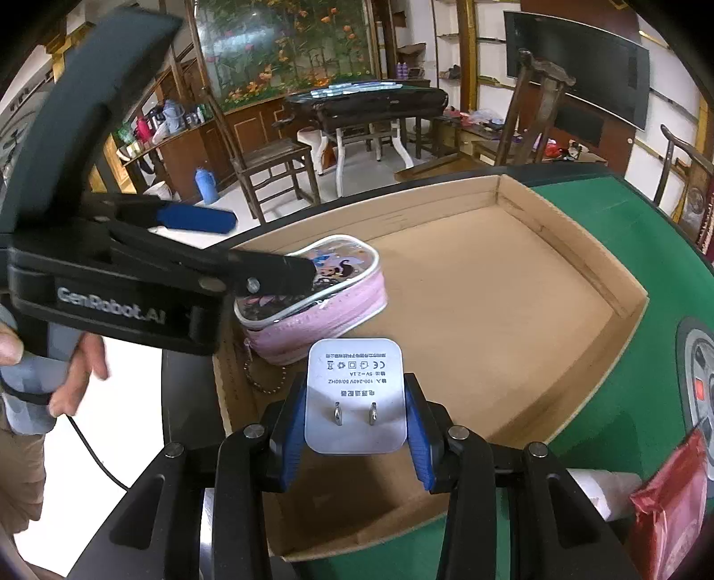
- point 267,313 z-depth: 15 cm
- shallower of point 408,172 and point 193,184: point 408,172
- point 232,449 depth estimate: 7 cm
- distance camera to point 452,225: 25 cm
